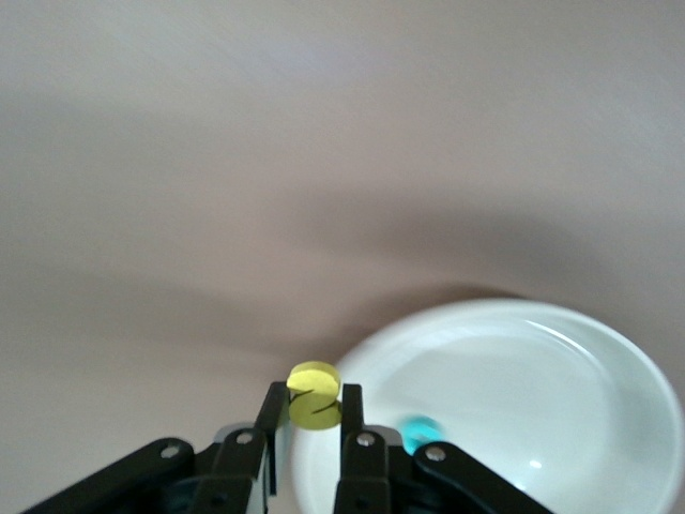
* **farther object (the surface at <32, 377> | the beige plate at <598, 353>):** the surface at <32, 377>
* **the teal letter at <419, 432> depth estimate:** 22.4 centimetres
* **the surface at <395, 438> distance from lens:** 15.7 centimetres
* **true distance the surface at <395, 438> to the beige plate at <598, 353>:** 11.7 centimetres
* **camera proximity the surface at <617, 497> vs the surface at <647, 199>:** the surface at <647, 199>
